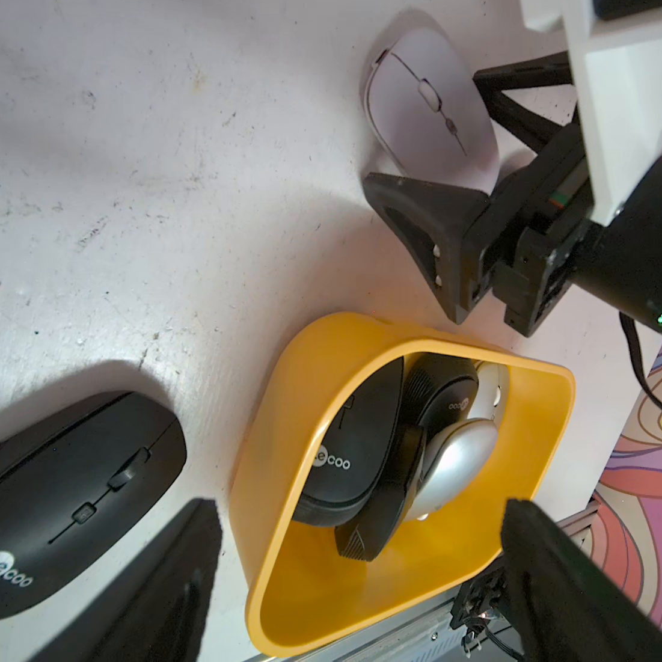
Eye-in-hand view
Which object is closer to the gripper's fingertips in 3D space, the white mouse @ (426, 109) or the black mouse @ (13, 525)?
The black mouse.
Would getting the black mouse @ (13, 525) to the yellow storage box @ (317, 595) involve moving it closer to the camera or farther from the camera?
Farther.
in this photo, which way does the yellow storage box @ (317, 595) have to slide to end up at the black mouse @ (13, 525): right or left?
Left.
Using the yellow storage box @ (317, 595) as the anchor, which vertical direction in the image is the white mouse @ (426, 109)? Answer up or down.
Up.
